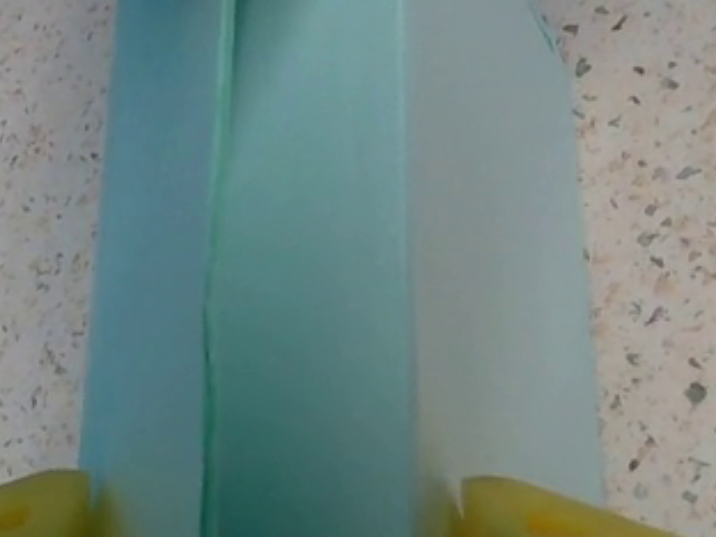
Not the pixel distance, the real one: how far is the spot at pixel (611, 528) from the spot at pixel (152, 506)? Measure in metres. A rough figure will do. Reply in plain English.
It comes to 0.04 metres.
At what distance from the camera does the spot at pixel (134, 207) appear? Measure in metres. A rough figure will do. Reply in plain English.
About 0.09 metres from the camera.
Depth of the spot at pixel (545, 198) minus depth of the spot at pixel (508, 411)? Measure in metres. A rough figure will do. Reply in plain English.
0.04 metres more distance.
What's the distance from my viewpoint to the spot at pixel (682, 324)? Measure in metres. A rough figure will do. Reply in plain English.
Estimated at 0.17 metres.
